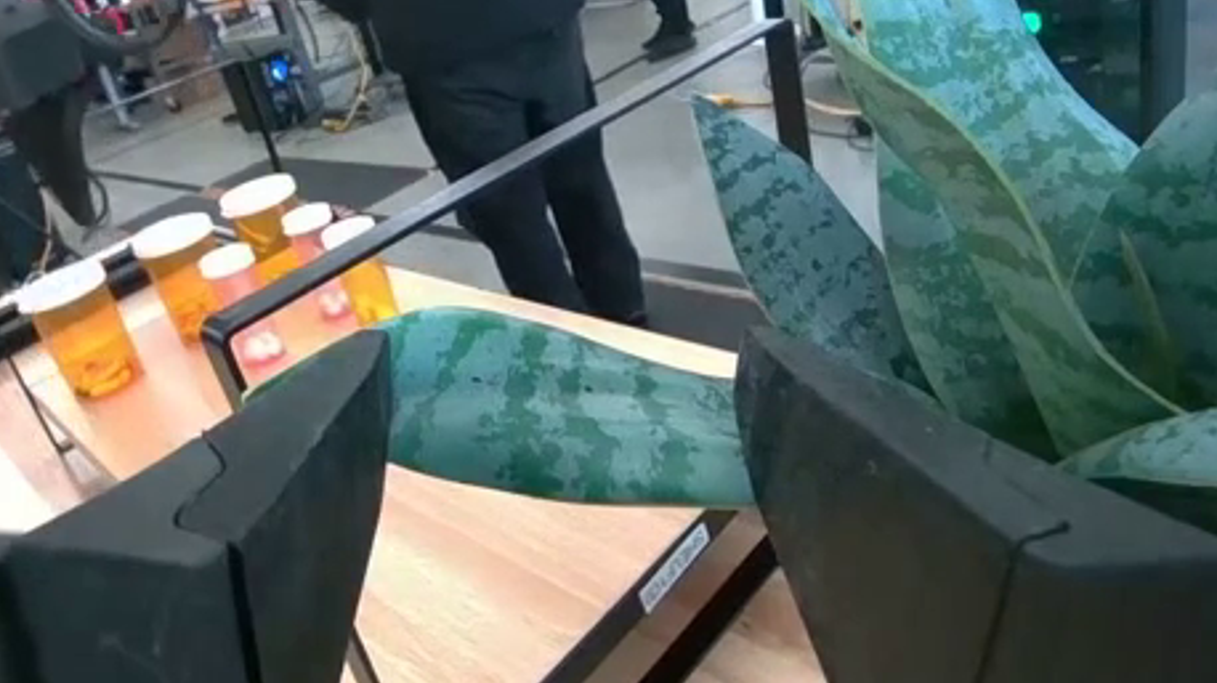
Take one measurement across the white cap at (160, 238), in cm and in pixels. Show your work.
Physical span ~ 4.7 cm
Edges: (131, 248), (212, 221)
Span in the image = sqrt((212 - 131)**2 + (248 - 221)**2) = 85 px
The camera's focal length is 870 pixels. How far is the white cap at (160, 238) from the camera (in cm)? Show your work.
Depth = focal length * physical span / span in the image = 870 * 4.7 / 85 = 48.1 cm
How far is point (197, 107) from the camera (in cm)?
505.4
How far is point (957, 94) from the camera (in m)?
0.17
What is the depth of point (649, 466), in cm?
12.5
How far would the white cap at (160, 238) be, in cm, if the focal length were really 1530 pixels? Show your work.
Depth = focal length * physical span / span in the image = 1530 * 4.7 / 85 = 84.6 cm
